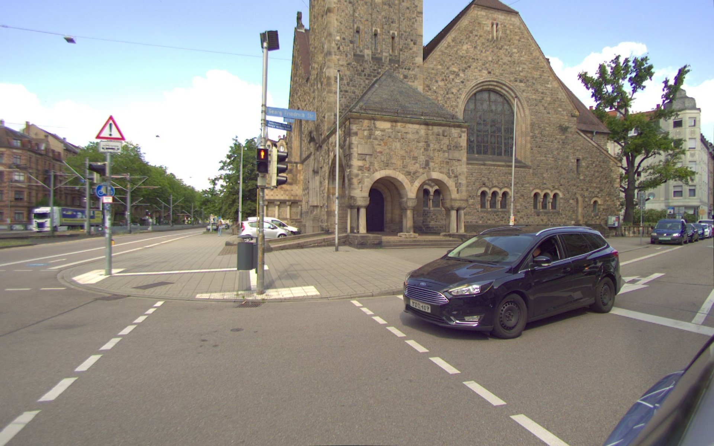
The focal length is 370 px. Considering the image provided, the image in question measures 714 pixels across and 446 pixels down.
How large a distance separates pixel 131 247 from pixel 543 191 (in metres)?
31.5

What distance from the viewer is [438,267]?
588cm

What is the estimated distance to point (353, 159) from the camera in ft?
62.7

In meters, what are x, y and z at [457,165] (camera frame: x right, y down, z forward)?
(5.99, -2.91, 20.91)

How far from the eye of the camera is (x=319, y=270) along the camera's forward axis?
1127cm

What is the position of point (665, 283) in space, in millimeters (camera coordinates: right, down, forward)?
(7816, 1547, 9206)

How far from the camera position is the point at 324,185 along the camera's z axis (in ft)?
82.1

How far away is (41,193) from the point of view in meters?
79.8

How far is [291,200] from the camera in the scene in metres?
33.8

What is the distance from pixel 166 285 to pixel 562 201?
3249 cm

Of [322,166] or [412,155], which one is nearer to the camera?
[412,155]

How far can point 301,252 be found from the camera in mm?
16274

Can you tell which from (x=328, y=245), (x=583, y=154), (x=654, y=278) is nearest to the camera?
(x=654, y=278)

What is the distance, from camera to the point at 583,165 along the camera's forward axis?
3404 cm

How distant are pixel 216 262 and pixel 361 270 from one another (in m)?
5.67

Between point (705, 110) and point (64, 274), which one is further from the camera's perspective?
point (705, 110)

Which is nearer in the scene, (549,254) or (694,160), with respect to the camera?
(549,254)

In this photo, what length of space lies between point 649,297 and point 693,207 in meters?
69.0

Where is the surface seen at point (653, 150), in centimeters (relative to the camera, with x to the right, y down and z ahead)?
(4094, -891, 5022)

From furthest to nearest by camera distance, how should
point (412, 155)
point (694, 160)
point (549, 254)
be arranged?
point (694, 160)
point (412, 155)
point (549, 254)

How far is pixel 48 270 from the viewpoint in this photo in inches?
470

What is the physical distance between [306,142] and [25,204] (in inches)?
2892

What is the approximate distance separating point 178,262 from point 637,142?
5695cm
